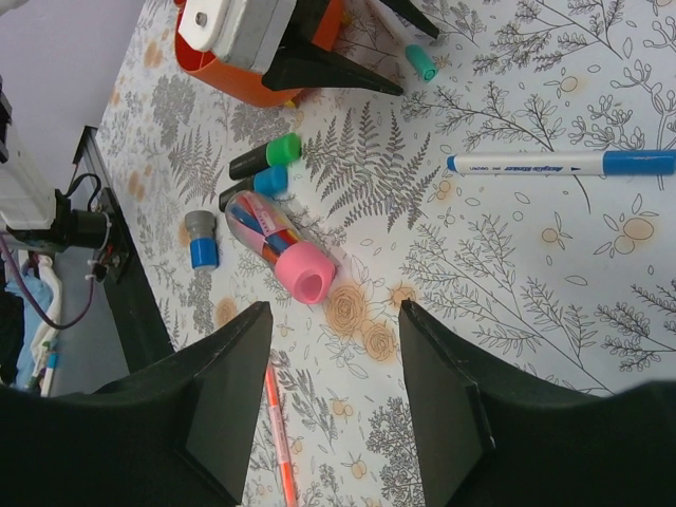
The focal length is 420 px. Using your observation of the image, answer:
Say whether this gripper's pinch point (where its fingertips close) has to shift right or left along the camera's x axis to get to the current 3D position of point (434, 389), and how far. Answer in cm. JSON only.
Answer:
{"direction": "right", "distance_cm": 2.4}

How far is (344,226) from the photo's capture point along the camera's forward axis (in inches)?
13.72

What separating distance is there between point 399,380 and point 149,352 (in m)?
0.407

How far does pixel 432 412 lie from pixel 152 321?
1.802ft

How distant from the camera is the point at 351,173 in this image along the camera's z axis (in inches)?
13.80

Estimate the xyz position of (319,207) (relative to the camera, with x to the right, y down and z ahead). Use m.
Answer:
(-0.017, -0.045, 0.372)

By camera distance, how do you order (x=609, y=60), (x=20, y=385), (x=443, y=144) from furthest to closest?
(x=20, y=385)
(x=443, y=144)
(x=609, y=60)

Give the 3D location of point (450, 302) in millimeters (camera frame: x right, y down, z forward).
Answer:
(75, 30, 277)

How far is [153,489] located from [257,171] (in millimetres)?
389

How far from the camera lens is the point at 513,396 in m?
0.066

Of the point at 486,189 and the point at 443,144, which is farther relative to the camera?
the point at 443,144

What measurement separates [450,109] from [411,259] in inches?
4.32

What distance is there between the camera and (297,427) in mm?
360

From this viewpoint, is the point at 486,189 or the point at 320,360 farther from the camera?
the point at 320,360

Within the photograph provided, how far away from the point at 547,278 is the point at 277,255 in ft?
0.657

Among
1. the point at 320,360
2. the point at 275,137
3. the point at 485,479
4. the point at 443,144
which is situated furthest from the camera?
the point at 275,137

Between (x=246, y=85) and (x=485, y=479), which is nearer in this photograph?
(x=485, y=479)

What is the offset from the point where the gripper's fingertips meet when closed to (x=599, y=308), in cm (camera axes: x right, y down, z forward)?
(14.0, 0.8, 7.0)

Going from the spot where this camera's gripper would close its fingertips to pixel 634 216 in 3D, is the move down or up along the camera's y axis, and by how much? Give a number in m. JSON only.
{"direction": "up", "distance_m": 0.041}

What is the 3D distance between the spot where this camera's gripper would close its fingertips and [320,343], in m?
0.211

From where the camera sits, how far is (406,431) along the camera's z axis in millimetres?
289

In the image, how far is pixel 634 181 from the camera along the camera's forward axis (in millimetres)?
214

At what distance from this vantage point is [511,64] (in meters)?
0.266

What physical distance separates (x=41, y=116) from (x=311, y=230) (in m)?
0.752

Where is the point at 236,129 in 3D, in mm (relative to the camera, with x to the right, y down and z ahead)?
(-119, -149, 481)

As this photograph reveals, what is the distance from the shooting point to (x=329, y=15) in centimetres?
34.3

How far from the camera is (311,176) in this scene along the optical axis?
1.260ft
